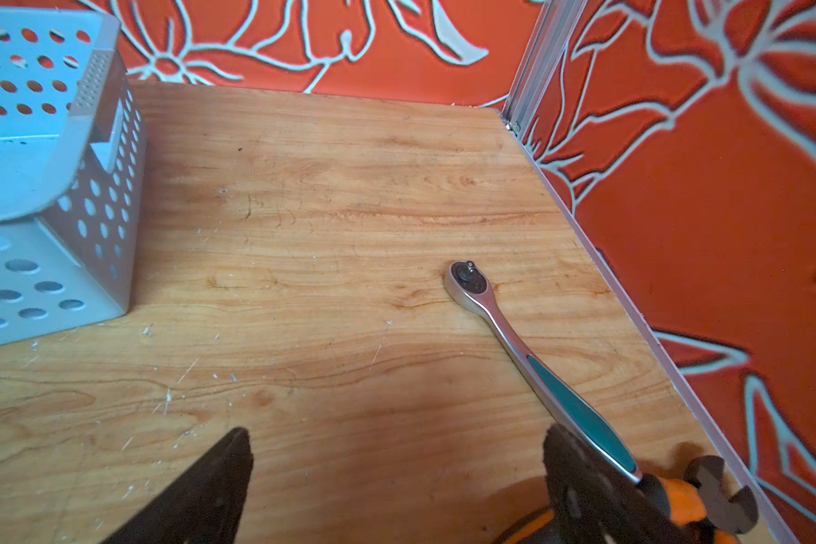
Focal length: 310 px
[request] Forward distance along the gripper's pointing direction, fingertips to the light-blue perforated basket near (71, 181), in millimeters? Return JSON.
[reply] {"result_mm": 68}
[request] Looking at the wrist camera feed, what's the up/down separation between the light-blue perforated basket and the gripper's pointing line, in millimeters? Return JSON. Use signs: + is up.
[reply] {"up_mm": 61}
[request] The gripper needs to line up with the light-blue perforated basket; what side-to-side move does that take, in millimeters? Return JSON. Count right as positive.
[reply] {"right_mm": -141}
